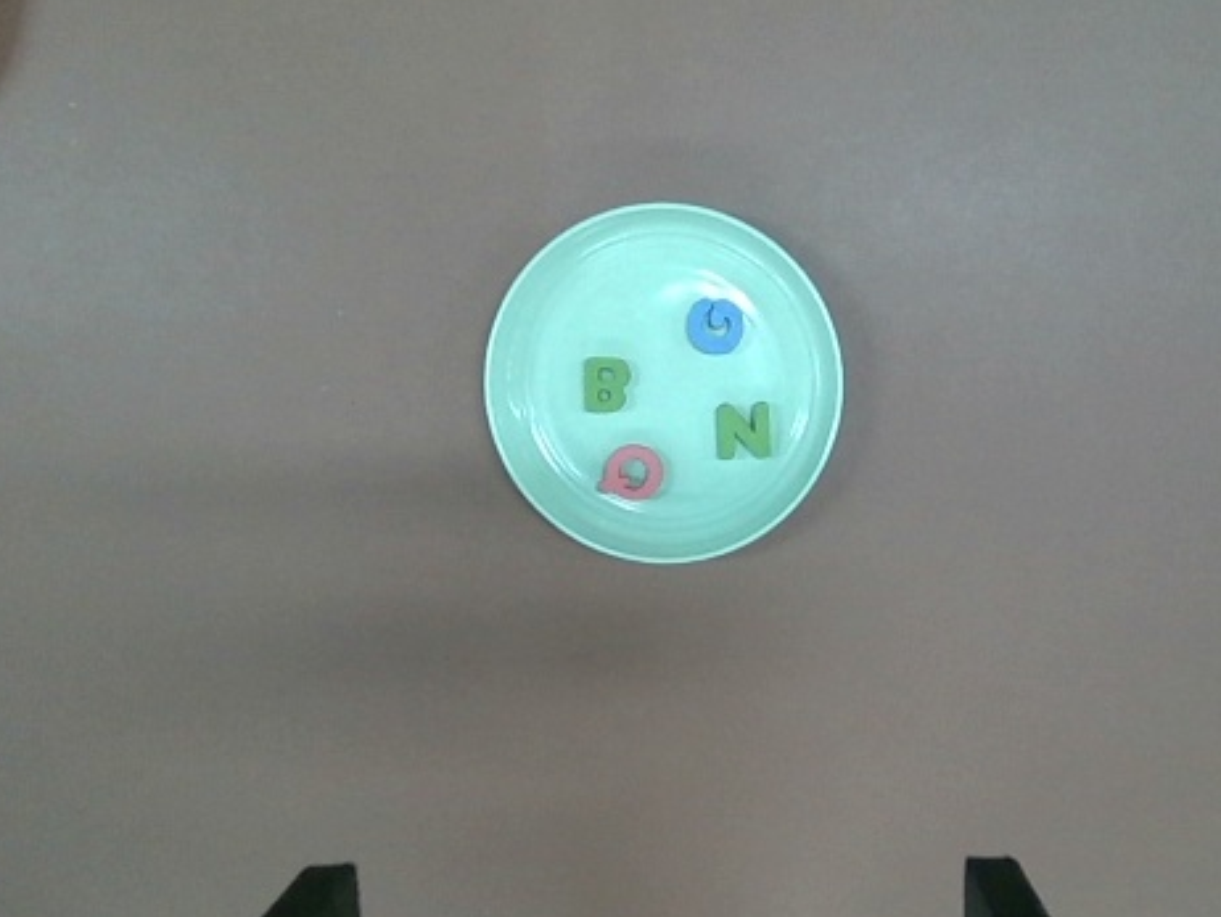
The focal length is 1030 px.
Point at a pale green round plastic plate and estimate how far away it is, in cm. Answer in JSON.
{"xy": [662, 368], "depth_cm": 58.6}
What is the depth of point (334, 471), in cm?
60.5
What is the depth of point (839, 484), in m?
0.60
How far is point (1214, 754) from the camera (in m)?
0.62
